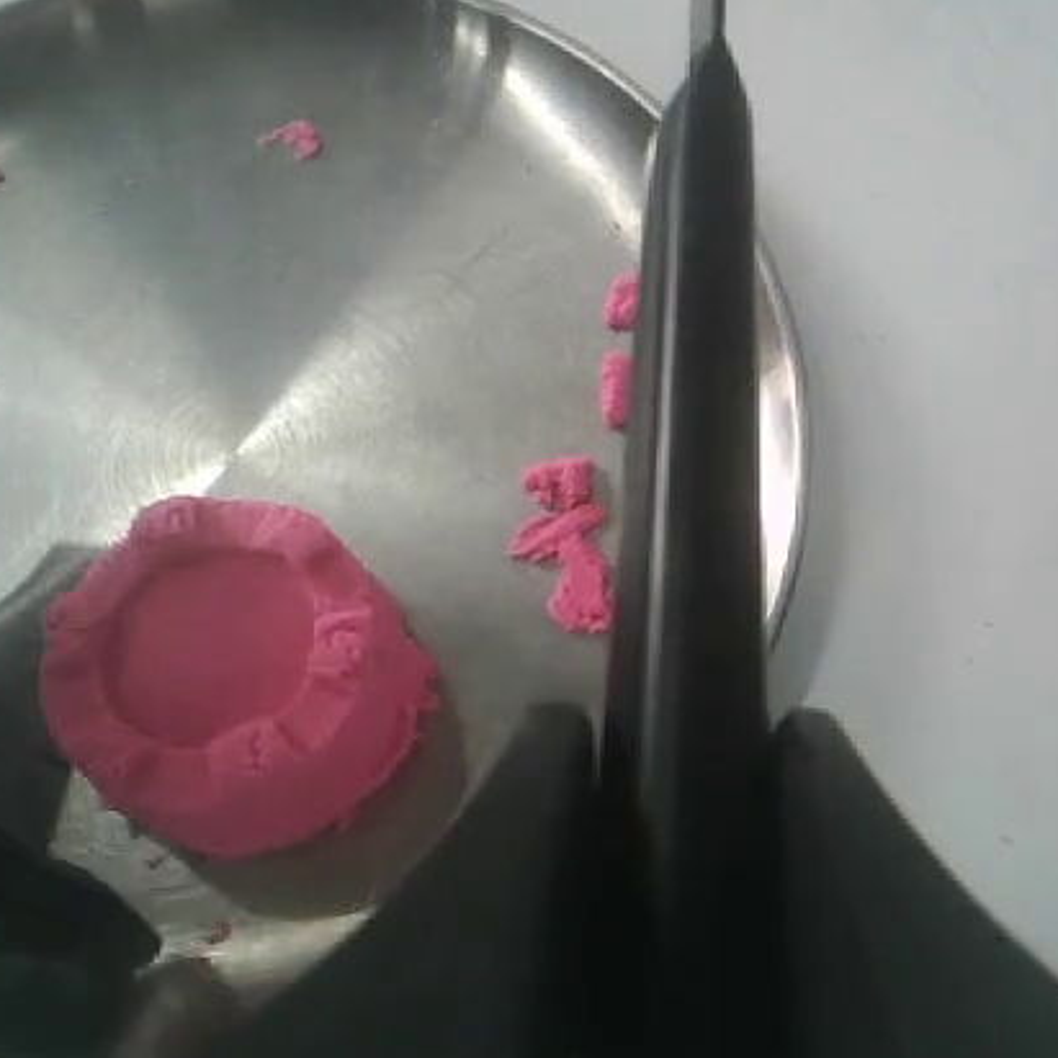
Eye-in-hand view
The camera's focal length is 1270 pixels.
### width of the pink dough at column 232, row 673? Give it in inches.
2.7 in.

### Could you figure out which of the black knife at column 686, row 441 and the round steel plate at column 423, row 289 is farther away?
The round steel plate.

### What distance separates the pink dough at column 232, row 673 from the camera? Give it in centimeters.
24.6 cm.

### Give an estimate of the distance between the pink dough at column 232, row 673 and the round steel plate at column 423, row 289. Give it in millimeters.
115 mm.

